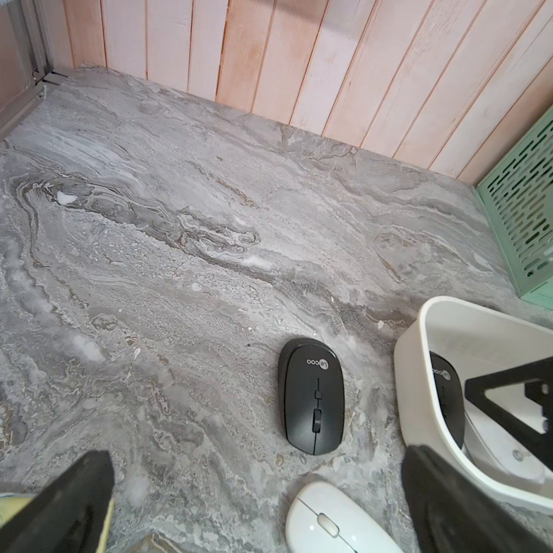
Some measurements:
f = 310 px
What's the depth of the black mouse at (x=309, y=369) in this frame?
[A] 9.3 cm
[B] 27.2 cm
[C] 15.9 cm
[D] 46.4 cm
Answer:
[B] 27.2 cm
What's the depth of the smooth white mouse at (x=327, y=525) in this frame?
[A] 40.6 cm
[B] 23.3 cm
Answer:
[B] 23.3 cm
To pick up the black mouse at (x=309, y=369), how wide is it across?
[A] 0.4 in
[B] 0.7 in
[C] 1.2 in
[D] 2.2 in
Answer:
[D] 2.2 in
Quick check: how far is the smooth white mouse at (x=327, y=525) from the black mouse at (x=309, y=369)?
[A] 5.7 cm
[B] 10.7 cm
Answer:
[B] 10.7 cm
